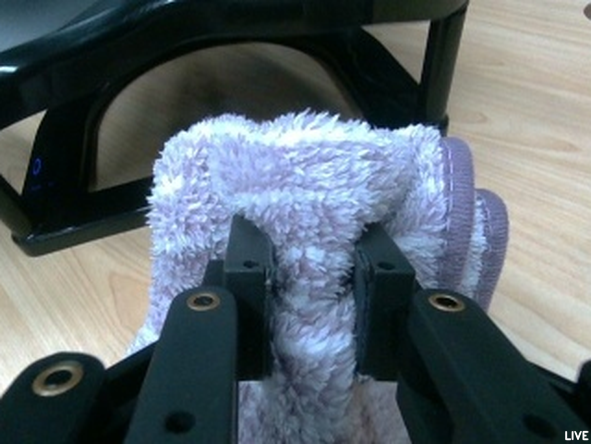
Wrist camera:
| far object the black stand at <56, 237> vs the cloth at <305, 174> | black stand |
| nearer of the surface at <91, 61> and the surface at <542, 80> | surface at <91, 61> |
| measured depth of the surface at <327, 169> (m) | 0.095 |
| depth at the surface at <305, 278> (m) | 0.087 |
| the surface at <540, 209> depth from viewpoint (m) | 0.215 |
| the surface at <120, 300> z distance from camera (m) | 0.201 |
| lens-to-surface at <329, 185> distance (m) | 0.094 |
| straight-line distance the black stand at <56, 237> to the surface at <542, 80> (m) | 0.326 |
